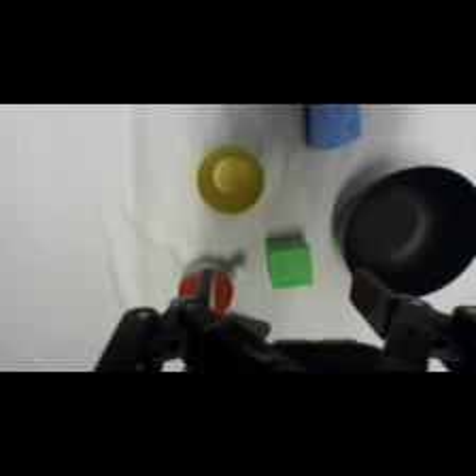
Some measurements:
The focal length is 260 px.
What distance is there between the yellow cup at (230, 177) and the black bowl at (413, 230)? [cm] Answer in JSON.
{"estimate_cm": 28}
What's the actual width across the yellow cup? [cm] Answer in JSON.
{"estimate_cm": 9}
